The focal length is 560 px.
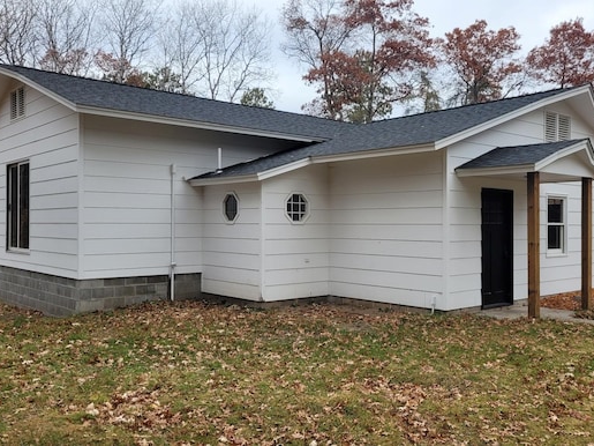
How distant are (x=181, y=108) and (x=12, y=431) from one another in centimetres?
754

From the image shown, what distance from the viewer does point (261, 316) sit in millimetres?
8329

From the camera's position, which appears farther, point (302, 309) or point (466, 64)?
point (466, 64)

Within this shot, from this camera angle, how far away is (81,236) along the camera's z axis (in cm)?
880

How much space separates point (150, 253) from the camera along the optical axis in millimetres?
9589

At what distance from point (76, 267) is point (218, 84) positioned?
18.9m

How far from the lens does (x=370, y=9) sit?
2453cm

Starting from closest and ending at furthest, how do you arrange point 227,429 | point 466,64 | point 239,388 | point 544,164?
point 227,429
point 239,388
point 544,164
point 466,64

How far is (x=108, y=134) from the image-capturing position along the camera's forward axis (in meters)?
9.10

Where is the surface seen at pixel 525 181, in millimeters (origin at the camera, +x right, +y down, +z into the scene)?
(3985, -714, 9722)

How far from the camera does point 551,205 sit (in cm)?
1083

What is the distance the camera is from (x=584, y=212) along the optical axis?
904 centimetres

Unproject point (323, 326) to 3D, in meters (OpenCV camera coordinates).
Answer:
(0.36, 1.41, 7.62)

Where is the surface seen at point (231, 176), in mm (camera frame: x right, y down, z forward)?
(-1087, -772, 9220)

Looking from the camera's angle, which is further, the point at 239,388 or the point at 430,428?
the point at 239,388

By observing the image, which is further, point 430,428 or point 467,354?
point 467,354

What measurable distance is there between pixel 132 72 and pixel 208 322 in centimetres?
1948

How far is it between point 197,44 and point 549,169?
21.5 m

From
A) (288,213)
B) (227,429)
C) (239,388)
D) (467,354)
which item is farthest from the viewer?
(288,213)

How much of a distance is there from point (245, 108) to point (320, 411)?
921cm

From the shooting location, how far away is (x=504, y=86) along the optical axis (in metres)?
25.1

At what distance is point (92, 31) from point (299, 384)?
923 inches

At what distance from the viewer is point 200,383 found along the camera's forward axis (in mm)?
5036
